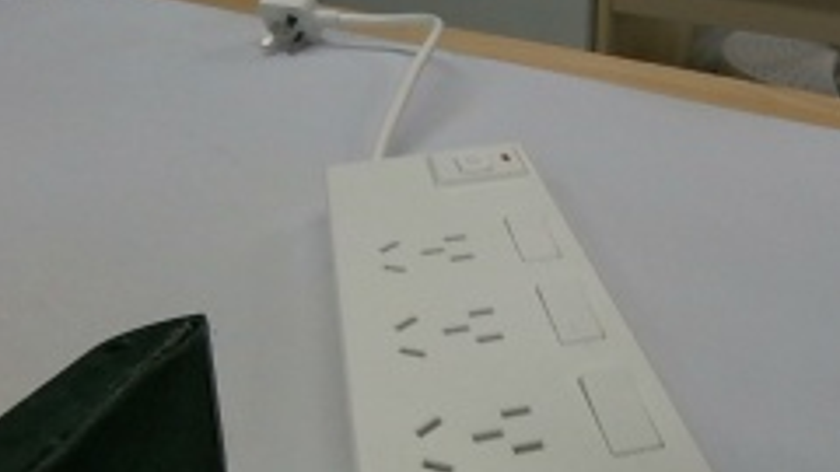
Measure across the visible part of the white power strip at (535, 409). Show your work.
Physical size: about 8.3 cm
Edges: (355, 433), (664, 393)
Apparent size = sqrt((664 - 355)^2 + (433 - 393)^2) = 312 px
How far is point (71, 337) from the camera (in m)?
0.266
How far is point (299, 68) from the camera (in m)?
0.474
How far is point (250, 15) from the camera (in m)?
0.563
